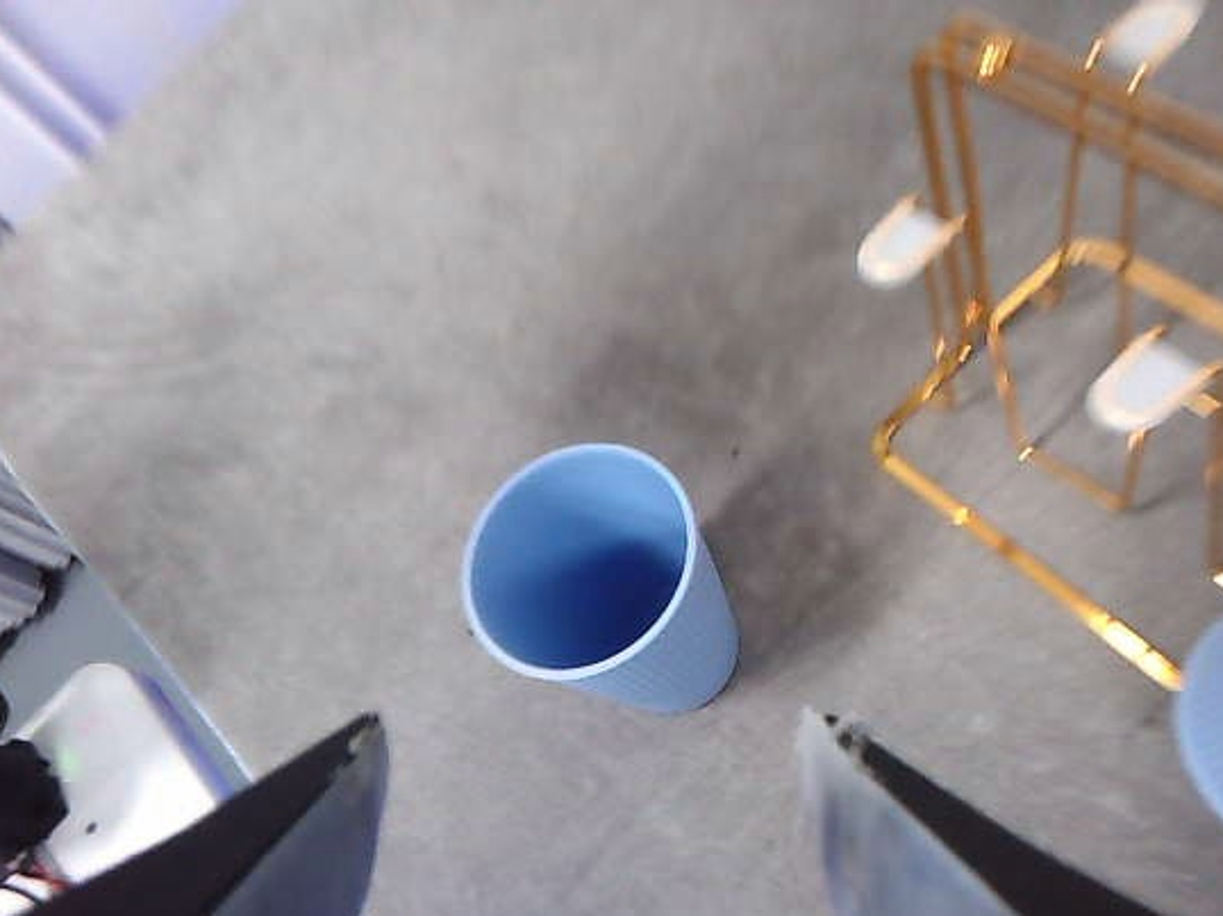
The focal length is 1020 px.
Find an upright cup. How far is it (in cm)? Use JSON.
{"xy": [594, 580], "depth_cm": 41.6}
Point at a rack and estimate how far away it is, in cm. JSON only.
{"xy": [1153, 385], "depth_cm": 25.6}
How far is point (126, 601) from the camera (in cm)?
54.6
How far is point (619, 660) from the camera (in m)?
0.317
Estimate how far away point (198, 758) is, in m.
0.492
